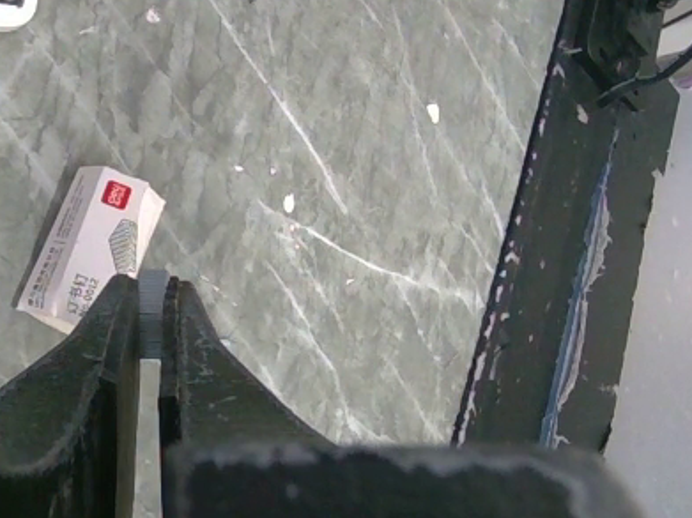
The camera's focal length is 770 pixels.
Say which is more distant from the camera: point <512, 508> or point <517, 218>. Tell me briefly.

Point <517, 218> is more distant.

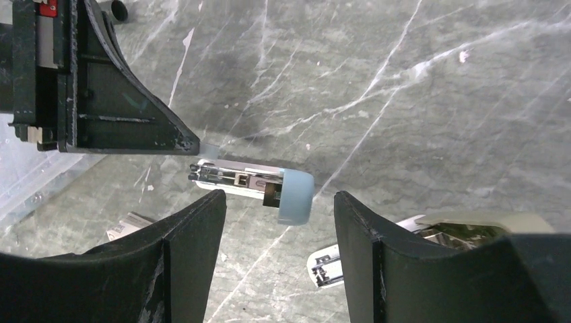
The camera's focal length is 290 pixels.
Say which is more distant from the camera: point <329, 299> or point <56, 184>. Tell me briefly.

Point <56, 184> is more distant.

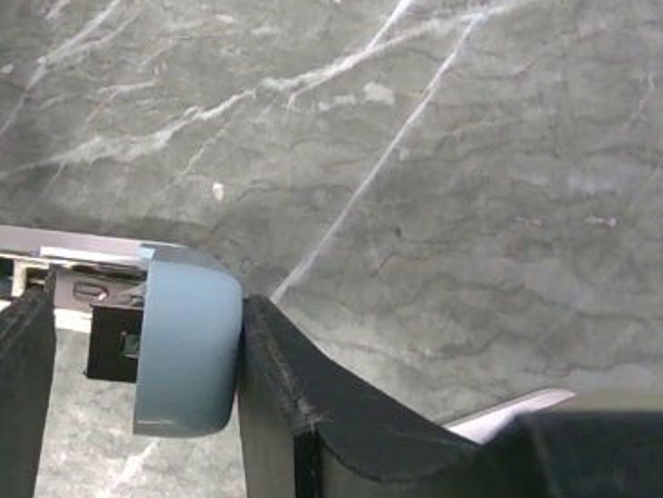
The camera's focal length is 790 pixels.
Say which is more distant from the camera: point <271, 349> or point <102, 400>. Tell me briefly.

Point <102, 400> is more distant.

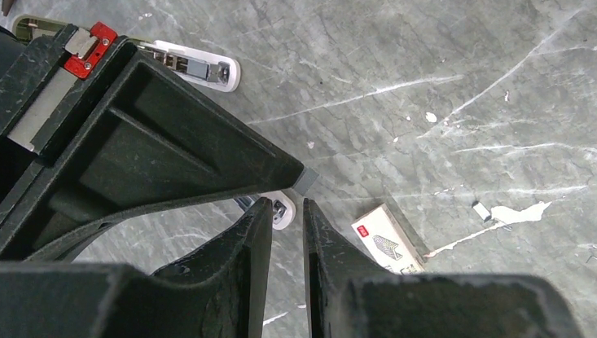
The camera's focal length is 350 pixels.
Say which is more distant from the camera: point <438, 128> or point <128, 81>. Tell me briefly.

Point <438, 128> is more distant.

